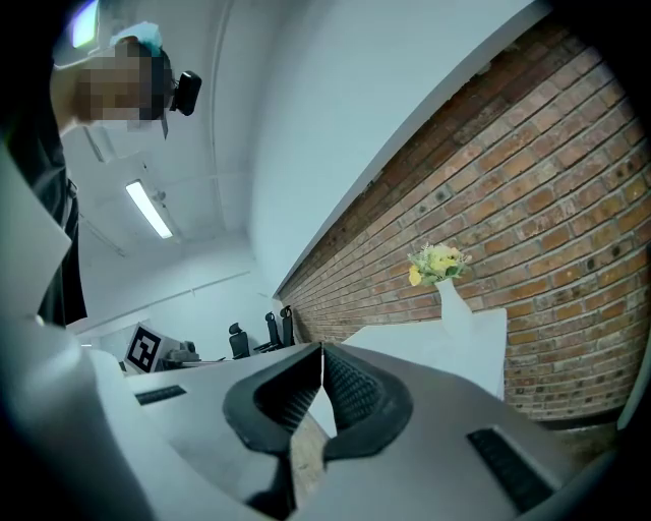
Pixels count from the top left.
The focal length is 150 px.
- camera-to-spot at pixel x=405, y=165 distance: 50.1 centimetres.
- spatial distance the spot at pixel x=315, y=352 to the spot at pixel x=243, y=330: 302.1 centimetres.
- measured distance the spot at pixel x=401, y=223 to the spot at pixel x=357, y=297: 55.6 centimetres.
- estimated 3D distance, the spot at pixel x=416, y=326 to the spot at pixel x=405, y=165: 68.9 centimetres.
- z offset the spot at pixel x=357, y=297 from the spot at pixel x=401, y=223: 37.5 centimetres.
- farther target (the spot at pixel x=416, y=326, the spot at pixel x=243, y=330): The spot at pixel x=243, y=330.
